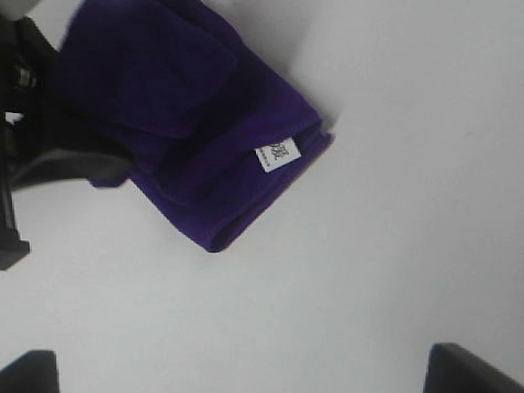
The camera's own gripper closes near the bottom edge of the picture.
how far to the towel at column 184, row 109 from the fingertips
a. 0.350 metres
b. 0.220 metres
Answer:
b. 0.220 metres
